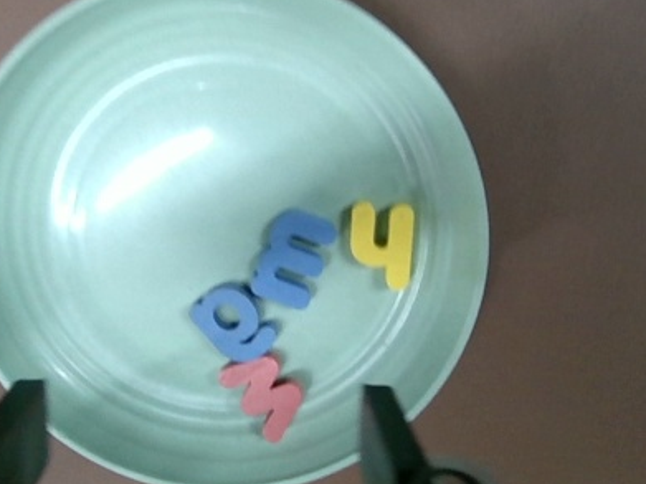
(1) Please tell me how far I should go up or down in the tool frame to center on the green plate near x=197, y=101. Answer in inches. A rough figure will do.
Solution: up 3 inches
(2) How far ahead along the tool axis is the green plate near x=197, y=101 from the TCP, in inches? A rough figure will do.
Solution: 4 inches
